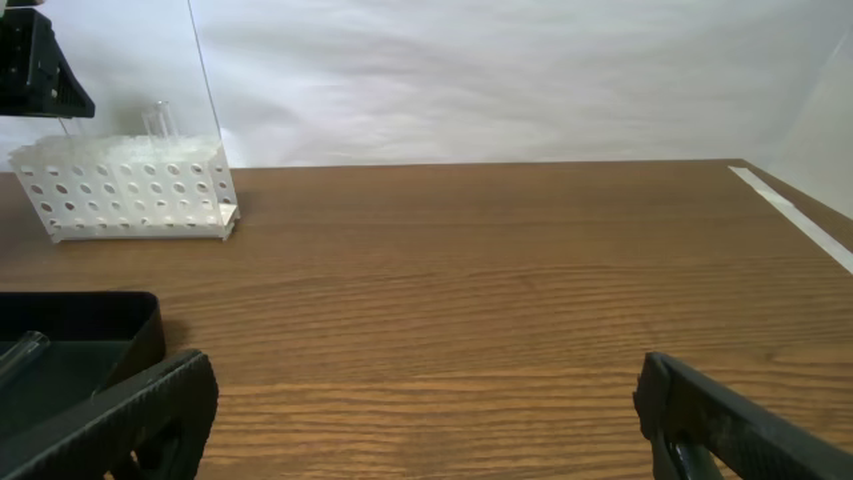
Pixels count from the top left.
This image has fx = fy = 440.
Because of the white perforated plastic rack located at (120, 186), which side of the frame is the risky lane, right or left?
Left.
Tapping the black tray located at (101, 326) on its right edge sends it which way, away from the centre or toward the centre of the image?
Away from the centre.
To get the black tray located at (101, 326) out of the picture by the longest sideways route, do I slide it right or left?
Right.
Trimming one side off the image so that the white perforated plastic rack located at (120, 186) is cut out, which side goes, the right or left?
Left.
